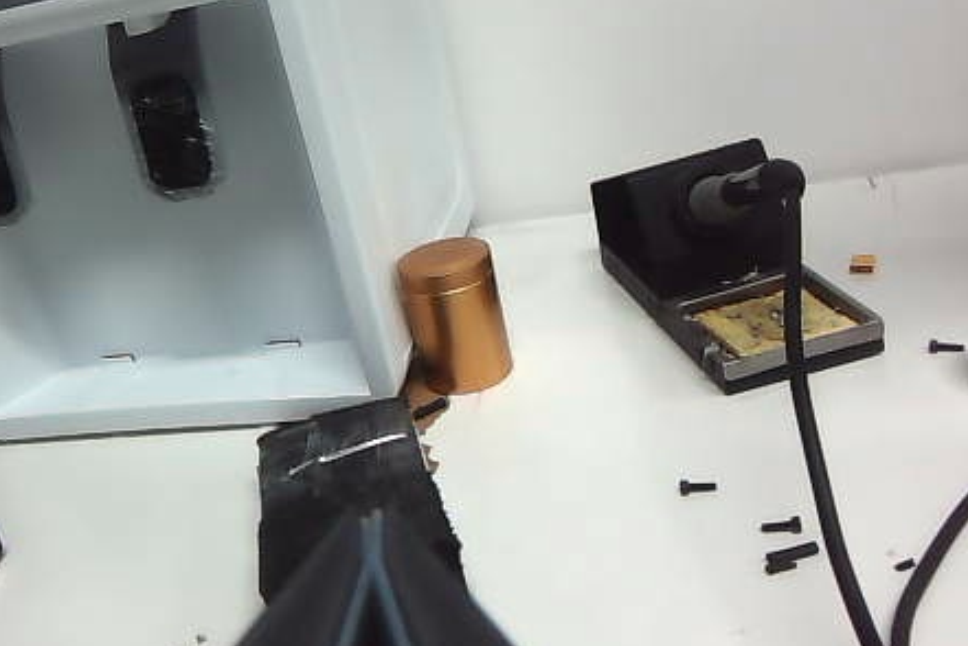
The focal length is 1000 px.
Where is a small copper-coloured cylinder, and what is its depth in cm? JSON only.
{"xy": [455, 315], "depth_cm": 46.1}
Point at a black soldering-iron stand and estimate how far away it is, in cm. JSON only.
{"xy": [736, 282], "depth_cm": 48.6}
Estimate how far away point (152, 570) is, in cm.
41.2
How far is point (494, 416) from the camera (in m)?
0.455
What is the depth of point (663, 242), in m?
0.485
